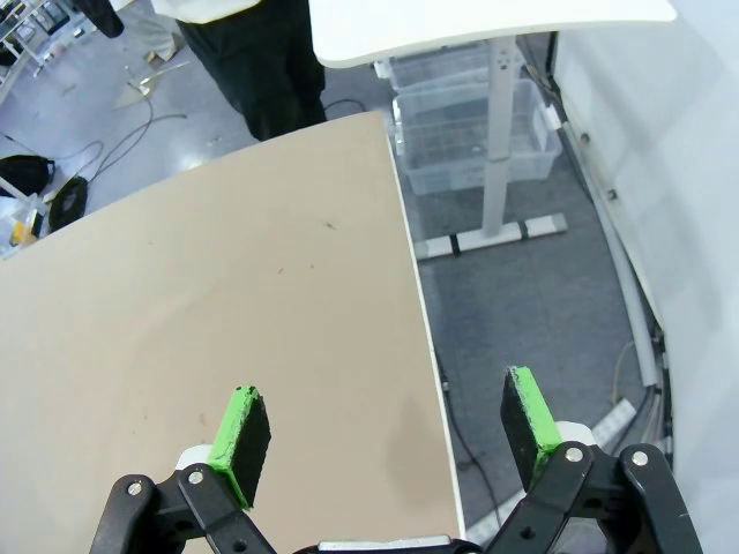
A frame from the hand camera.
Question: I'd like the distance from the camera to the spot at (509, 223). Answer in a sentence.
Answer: In camera coordinates, the spot at (509, 223) has a depth of 1.41 m.

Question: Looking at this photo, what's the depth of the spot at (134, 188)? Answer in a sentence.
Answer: The spot at (134, 188) lies at roughly 1.93 m from the camera.

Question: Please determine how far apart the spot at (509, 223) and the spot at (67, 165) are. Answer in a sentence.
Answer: The spot at (509, 223) and the spot at (67, 165) sit about 2.83 m from each other.

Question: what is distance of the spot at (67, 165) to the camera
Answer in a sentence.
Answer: From the lens, the spot at (67, 165) is about 2.29 m away.

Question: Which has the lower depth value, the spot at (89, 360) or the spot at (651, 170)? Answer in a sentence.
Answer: From the camera's viewpoint, the closer of the spot at (89, 360) and the spot at (651, 170) is the spot at (89, 360).

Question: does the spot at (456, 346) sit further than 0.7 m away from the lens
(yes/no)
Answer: yes

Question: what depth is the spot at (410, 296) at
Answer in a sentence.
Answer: From where the picture was taken, the spot at (410, 296) is about 0.35 m away.

